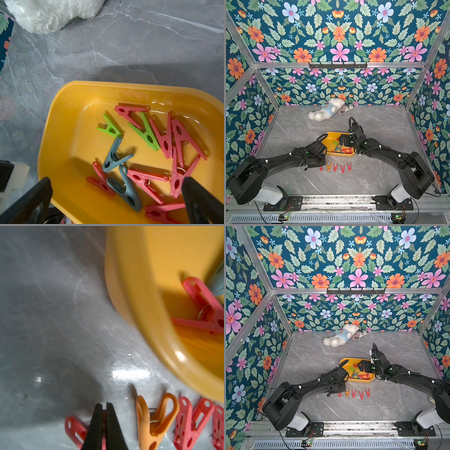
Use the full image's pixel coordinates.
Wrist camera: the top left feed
Checking: how far is the yellow storage box at 65,119 from my camera right now?
About 0.242 meters
Checking: how far is the spot at 102,149 from my camera right now?
About 0.233 meters
Checking: how far is the spot at 185,184 from my camera right now?
About 0.086 meters
Checking: how far is the spot at 173,140 from my camera right now?
About 0.175 meters
Checking: how far is the spot at 51,61 from my camera right now?
About 0.357 meters
Checking: how far is the spot at 81,66 from my camera right now?
About 0.295 meters
